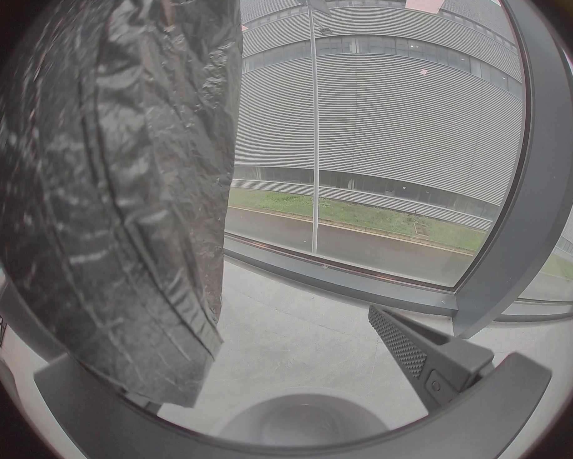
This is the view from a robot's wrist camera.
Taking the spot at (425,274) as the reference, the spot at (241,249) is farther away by 23 cm.
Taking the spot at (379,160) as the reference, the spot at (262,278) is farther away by 24 cm.
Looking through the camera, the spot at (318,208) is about 46 cm away.
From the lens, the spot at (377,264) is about 47 cm away.
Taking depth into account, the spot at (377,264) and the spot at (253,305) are 42 cm apart.
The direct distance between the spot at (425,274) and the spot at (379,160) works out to 39 cm.
